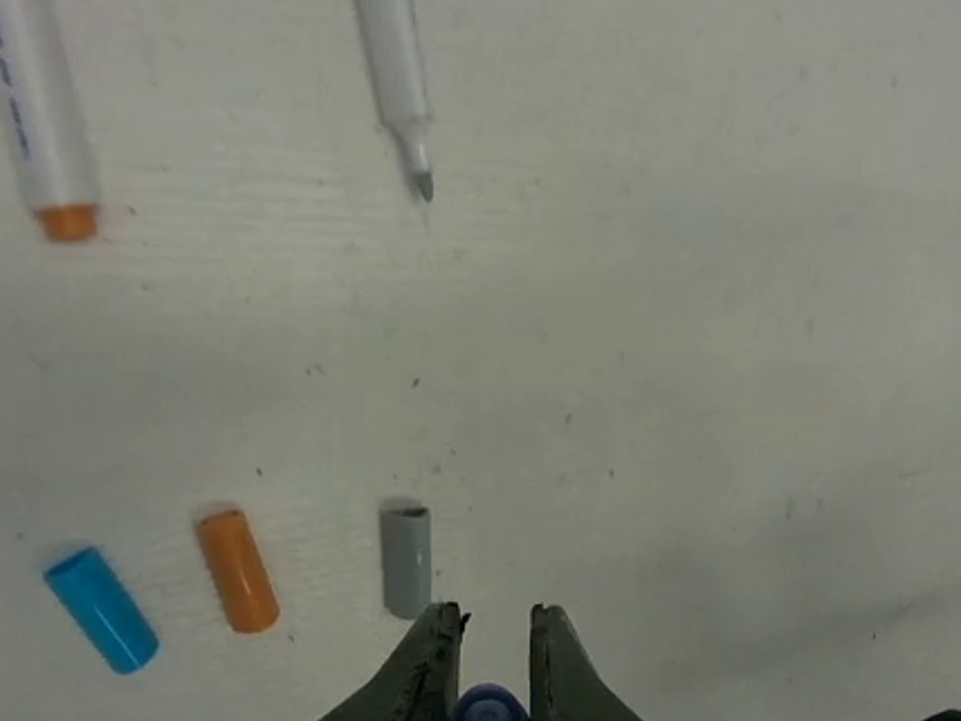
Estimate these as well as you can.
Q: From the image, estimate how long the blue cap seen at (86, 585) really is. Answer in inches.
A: 1.2 in.
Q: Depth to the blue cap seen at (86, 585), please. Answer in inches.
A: 8.1 in.
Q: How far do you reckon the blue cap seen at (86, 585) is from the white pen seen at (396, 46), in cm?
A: 15.2 cm.
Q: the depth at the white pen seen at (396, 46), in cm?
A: 21.8 cm.
